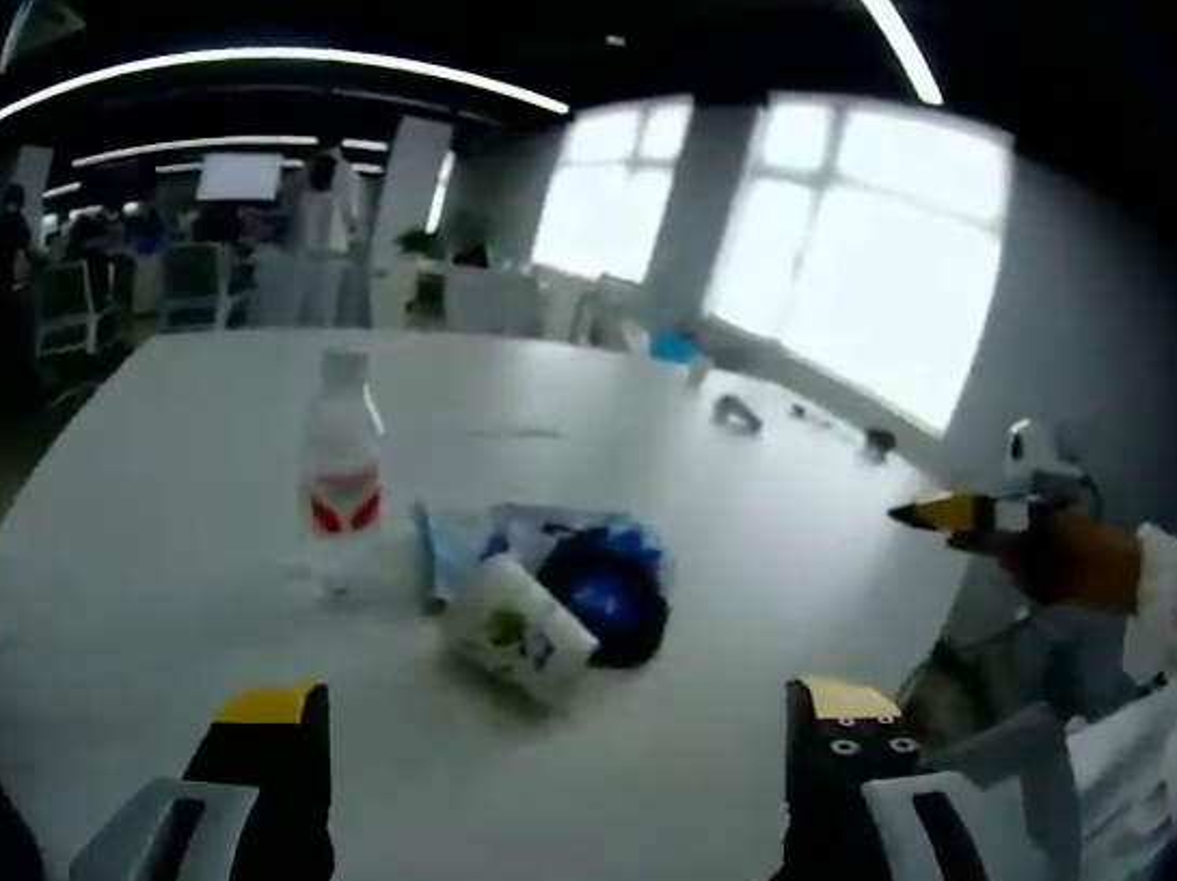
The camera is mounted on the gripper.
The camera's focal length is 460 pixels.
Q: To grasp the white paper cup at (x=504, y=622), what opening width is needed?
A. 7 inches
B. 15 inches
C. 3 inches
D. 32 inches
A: C
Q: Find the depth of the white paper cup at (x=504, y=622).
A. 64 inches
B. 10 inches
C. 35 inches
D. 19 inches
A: B
